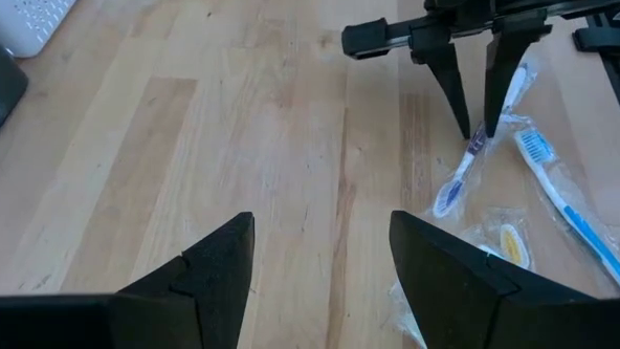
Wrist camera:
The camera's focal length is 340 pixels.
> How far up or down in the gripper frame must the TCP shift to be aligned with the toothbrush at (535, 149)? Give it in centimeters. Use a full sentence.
The gripper's vertical error to the toothbrush at (535, 149), expressed in its own frame, is 2.3 centimeters down.
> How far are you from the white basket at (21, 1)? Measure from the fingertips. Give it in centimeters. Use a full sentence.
The straight-line distance between the gripper tips and the white basket at (21, 1) is 36.9 centimeters.
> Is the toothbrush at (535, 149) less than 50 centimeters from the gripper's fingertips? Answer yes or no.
Yes.
